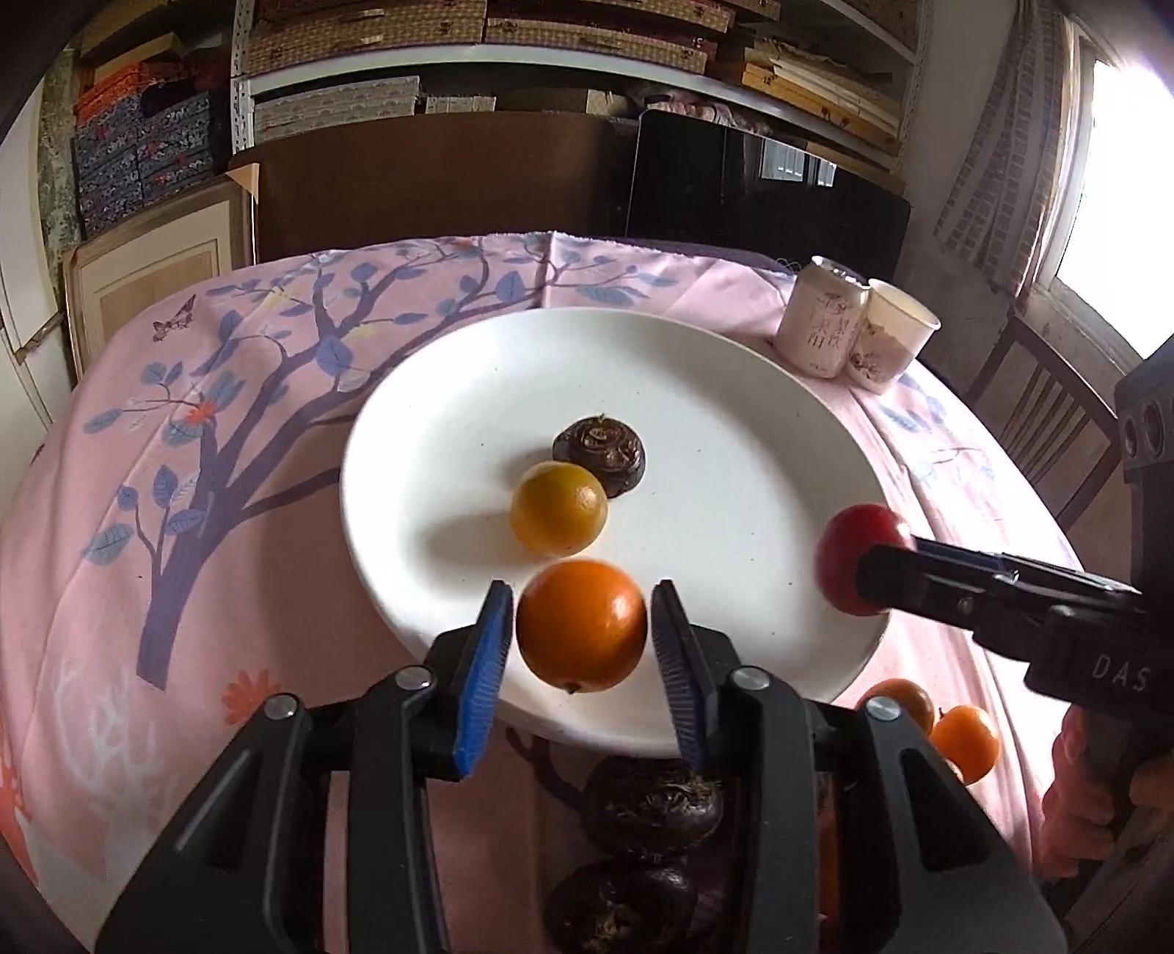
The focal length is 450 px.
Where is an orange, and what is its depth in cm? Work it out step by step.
Pixel: (580, 614)
Endpoints: (516, 625), (646, 625)
Size in the image = 646 − 516 = 130 px
True size ≈ 3.1 cm
Distance from the camera = focal length × true size / size in the image = 450 × 3.1 / 130 = 10.7 cm
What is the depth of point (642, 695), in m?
0.14
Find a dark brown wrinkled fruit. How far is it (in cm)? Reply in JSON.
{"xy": [646, 809], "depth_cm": 10.0}
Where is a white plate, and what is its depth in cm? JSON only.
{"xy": [752, 465], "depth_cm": 23.6}
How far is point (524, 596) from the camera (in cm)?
10.8
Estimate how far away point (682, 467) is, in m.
0.23
